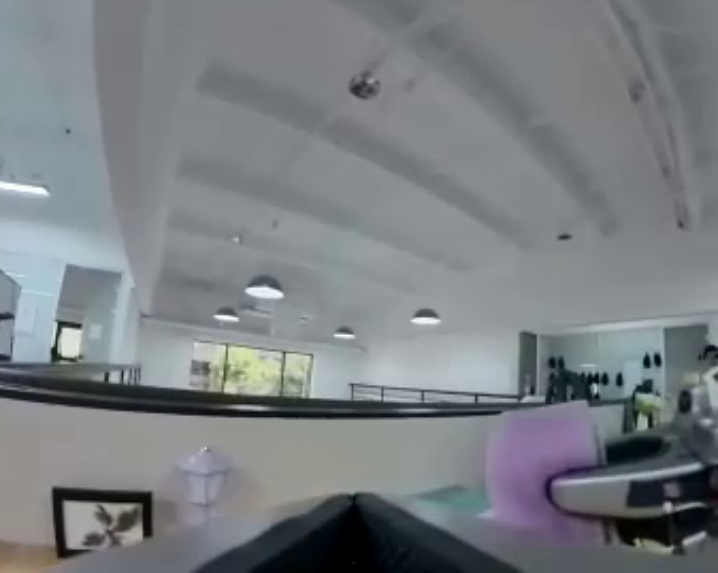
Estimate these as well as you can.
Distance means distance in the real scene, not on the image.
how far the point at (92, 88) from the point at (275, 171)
around 219.3 cm
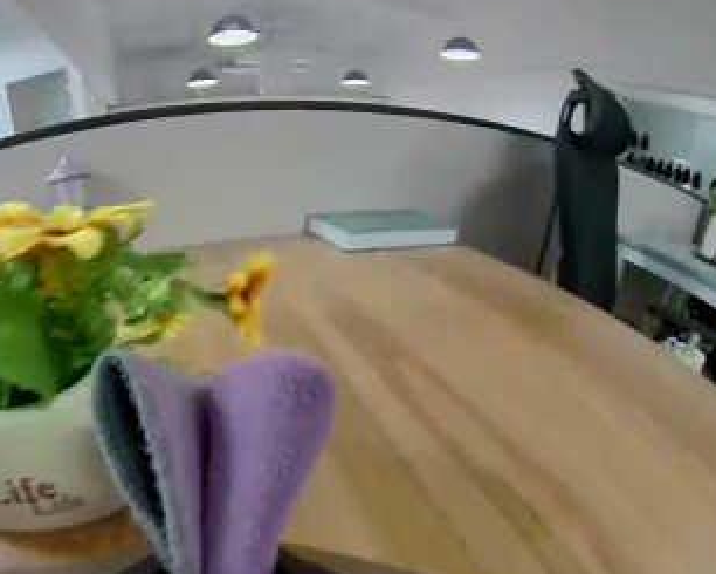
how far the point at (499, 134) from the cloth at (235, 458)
around 102.9 cm
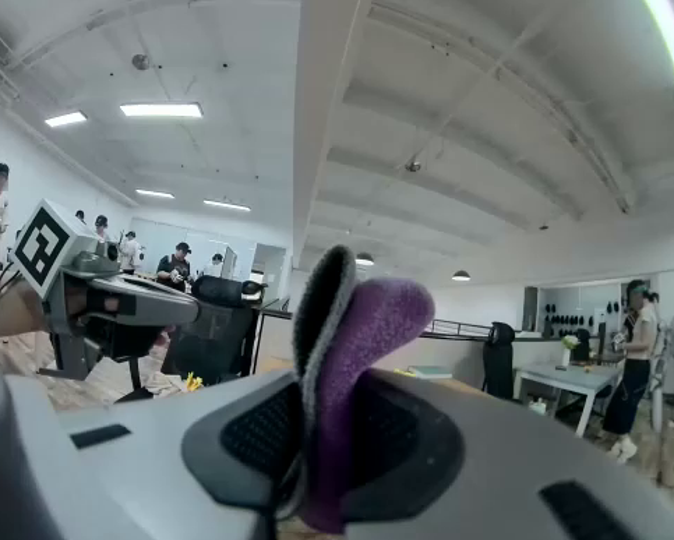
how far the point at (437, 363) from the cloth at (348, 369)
around 163.1 cm
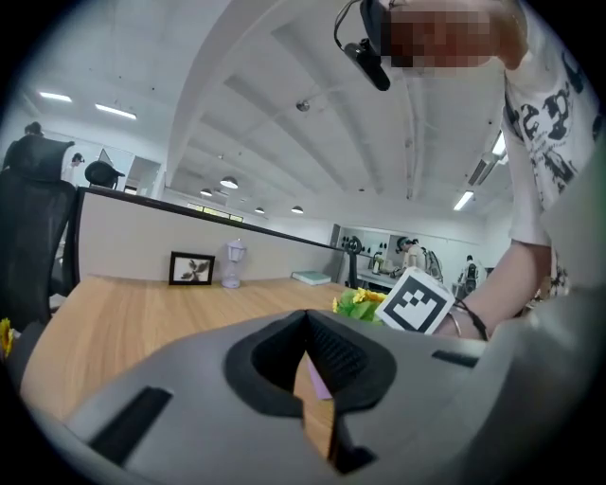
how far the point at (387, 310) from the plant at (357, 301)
around 15.6 cm
